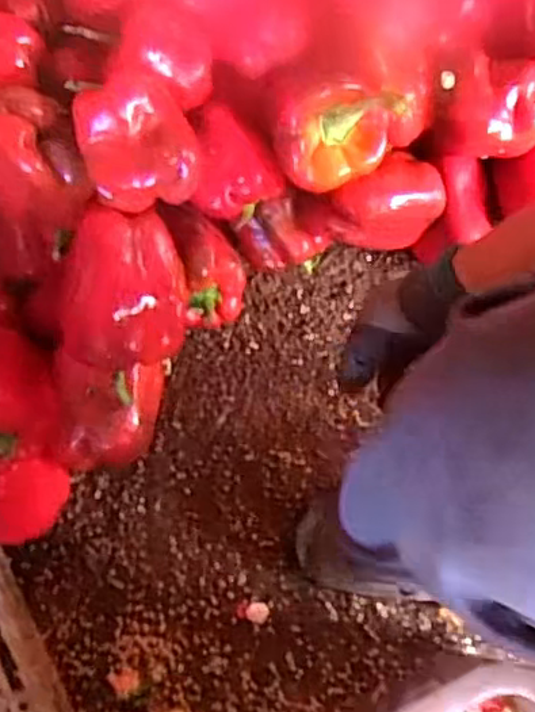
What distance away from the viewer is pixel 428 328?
491mm

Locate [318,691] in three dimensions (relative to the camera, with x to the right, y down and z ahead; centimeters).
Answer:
(4.6, 29.0, 68.0)

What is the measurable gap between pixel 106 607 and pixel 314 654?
0.639 ft

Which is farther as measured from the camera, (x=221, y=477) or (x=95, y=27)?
(x=221, y=477)

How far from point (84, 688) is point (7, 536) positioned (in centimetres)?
15.0

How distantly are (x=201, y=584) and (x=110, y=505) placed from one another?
0.117 metres

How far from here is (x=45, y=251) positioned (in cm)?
74.6

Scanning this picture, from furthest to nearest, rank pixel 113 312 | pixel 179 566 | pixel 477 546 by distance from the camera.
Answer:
1. pixel 179 566
2. pixel 113 312
3. pixel 477 546

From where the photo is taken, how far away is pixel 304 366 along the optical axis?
78.4 cm

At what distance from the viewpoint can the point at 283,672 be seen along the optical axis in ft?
2.271

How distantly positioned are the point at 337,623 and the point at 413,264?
0.358 metres

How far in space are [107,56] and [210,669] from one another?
526 mm

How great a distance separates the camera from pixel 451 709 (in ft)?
1.345

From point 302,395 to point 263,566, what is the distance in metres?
0.166

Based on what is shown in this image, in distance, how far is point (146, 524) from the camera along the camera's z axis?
75.2cm

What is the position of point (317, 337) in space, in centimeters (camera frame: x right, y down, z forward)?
(5.2, -1.7, 78.9)

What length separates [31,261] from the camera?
75.2 cm

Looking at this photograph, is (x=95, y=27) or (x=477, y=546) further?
(x=95, y=27)

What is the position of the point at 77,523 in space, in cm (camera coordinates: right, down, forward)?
(-17.6, 15.9, 77.0)

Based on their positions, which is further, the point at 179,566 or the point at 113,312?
the point at 179,566

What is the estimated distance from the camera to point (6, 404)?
2.083 feet

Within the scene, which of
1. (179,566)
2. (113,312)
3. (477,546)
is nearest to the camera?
(477,546)

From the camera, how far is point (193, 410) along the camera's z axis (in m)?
0.788
